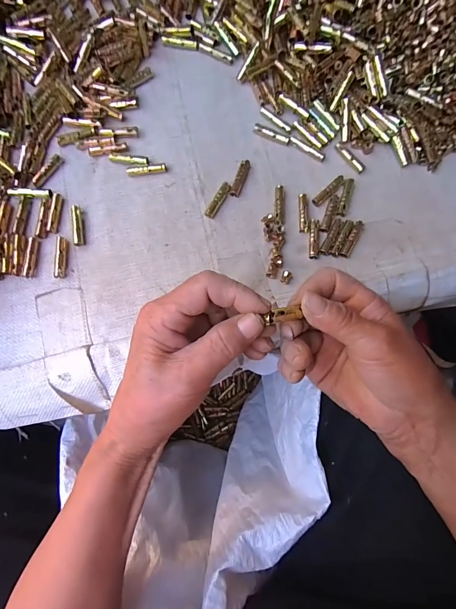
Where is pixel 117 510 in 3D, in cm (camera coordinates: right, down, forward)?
(-7.2, 13.3, 21.3)

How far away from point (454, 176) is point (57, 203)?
1.331 ft

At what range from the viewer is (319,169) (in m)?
0.335

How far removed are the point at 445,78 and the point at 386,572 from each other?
475 mm

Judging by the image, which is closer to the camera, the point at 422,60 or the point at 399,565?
the point at 399,565

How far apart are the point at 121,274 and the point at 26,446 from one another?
189 mm

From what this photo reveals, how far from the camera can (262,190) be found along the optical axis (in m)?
0.338

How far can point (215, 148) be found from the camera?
0.347 metres

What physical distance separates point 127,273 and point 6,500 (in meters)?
0.227

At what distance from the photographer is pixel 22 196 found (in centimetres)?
32.8

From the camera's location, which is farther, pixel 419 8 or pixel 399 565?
pixel 419 8

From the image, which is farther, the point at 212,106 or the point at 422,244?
the point at 212,106

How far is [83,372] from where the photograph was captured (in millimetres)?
293

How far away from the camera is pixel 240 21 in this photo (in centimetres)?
35.4

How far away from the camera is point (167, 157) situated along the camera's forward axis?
1.124 ft

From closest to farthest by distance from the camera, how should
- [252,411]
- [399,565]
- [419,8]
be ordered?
1. [399,565]
2. [419,8]
3. [252,411]

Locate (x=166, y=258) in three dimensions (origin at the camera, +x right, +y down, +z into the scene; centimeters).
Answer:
(-6.0, -4.5, 32.0)

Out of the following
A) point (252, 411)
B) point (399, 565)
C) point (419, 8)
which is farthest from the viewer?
point (252, 411)

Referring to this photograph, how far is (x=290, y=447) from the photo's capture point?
368mm

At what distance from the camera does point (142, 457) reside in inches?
8.59

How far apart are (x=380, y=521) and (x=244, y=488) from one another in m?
0.141

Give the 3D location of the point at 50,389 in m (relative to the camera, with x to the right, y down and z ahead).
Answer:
(-0.157, 0.075, 0.291)

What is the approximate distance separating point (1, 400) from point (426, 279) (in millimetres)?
403
